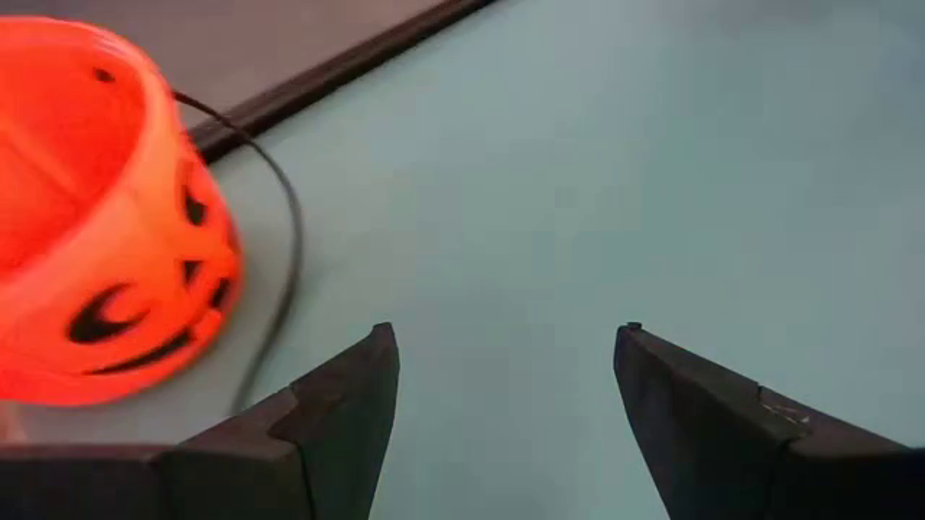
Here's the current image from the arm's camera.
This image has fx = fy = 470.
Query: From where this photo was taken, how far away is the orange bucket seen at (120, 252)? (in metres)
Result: 0.181
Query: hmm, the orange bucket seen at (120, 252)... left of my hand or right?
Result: left
